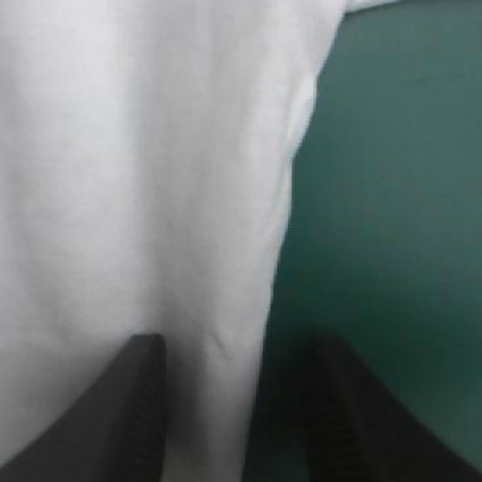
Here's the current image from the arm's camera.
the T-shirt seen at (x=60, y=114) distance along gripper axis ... 1.0 centimetres
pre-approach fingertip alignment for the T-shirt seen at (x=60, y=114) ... Left by 3.1 centimetres; up by 4.9 centimetres
